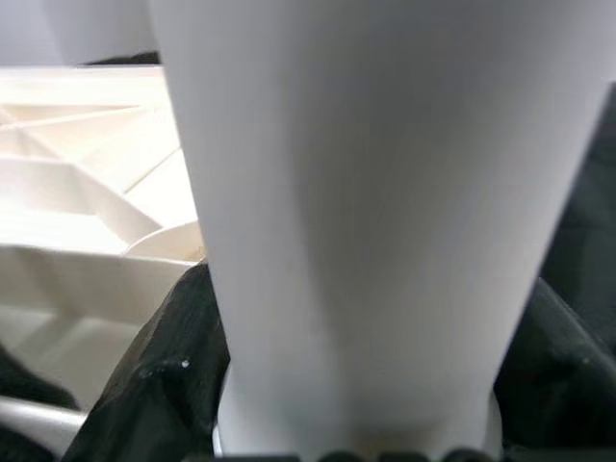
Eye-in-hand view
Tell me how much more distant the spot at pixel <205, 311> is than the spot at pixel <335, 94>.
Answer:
roughly 22mm
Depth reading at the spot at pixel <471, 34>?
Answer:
roughly 40mm
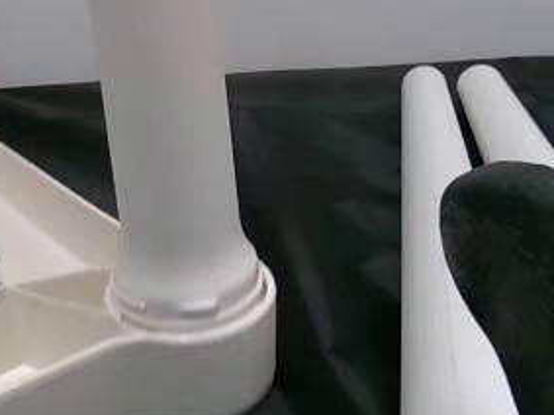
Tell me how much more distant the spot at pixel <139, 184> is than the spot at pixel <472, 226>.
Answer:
roughly 137mm
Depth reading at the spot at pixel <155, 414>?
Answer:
roughly 251mm
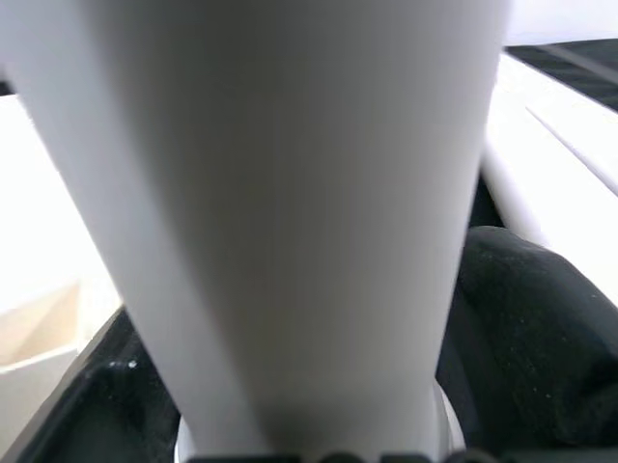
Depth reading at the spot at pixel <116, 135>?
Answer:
roughly 43mm
